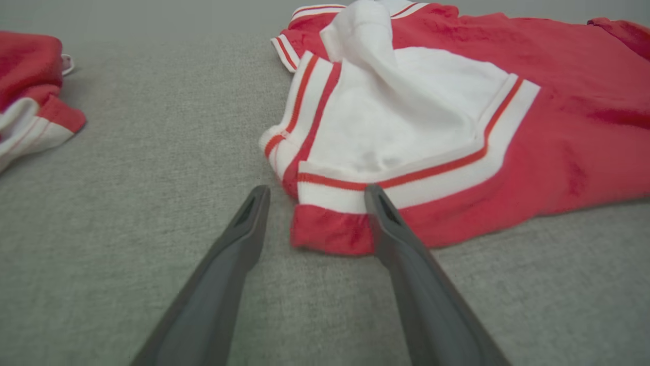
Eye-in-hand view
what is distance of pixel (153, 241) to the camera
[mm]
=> 102 mm.
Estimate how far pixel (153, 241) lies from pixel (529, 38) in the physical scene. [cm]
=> 31.1 cm.
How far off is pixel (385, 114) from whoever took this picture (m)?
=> 0.127 m.
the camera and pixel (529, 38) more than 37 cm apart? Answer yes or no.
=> No.
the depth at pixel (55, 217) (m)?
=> 0.107 m.
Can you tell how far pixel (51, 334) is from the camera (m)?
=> 0.081 m.
